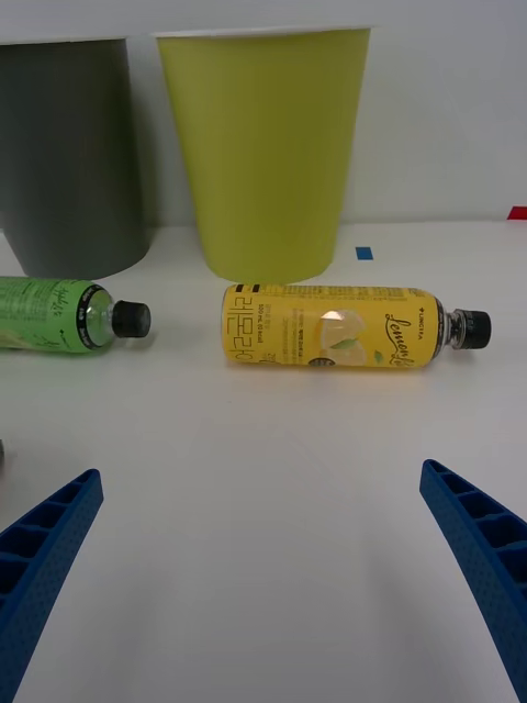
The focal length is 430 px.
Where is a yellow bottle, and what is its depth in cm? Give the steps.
Position in the image: (328, 328)
Endpoints: (221, 325), (489, 330)
Span in the image = √((489 - 221)² + (330 - 325)²) = 268 px
Real span ≈ 20.7 cm
Distance from the camera = focal length · real span / span in the image = 430 · 20.7 / 268 = 33.2 cm
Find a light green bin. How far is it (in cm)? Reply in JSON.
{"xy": [267, 143], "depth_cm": 37.8}
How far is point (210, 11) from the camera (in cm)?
47.4
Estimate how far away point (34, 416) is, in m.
0.325
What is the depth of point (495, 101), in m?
0.523
